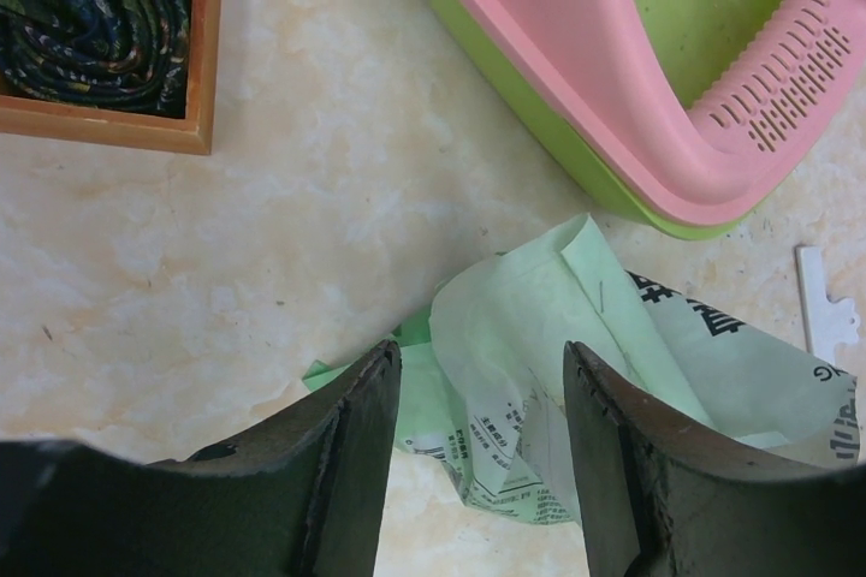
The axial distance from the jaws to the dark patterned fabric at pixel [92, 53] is 15.8 cm.
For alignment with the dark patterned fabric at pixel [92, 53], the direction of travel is left.
